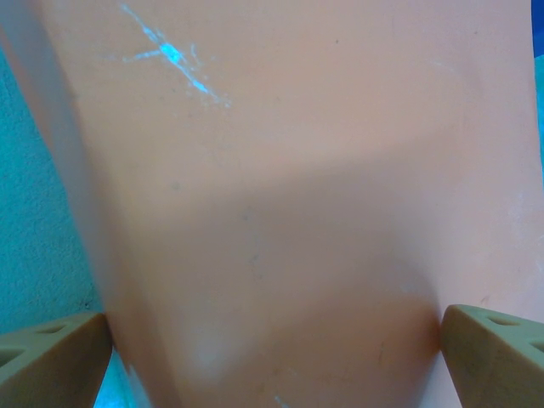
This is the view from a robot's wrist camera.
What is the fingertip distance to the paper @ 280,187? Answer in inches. About 1.5 inches.
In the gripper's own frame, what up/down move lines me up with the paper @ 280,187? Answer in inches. 1.5 inches up.
